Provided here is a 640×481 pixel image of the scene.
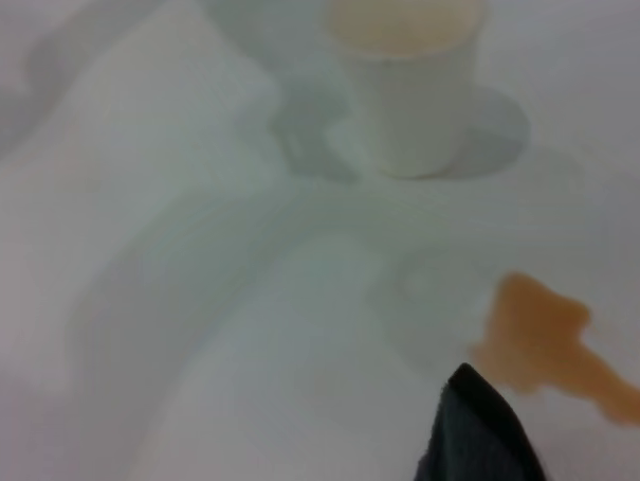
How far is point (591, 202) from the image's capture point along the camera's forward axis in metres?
0.305

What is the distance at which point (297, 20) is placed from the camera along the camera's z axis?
0.443 m

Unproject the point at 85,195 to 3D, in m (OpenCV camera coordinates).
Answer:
(-0.134, -0.026, 0.369)

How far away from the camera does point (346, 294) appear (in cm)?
29.7

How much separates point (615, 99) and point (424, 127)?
4.62 inches

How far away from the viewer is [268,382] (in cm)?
27.4

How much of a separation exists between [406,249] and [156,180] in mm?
153

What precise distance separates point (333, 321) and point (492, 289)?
72mm

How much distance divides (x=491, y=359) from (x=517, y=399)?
1.9 centimetres

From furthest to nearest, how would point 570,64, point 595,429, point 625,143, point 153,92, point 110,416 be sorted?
1. point 153,92
2. point 570,64
3. point 625,143
4. point 110,416
5. point 595,429

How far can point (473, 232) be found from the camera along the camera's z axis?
12.04 inches

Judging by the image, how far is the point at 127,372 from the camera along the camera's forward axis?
290mm

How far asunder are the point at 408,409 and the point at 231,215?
0.143 metres

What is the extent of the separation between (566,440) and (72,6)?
468 mm

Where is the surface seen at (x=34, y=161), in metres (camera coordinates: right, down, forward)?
(-0.175, -0.048, 0.397)

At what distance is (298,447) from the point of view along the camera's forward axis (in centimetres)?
25.4

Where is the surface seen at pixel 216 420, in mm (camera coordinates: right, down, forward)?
(-43, 75, 267)

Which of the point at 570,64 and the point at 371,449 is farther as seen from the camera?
the point at 570,64

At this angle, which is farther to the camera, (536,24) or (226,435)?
(536,24)

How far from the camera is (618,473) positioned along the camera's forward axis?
228 mm

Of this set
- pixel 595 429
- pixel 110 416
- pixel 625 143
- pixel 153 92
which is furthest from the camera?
pixel 153 92

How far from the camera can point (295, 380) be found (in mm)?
273

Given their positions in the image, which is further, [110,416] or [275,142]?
[275,142]
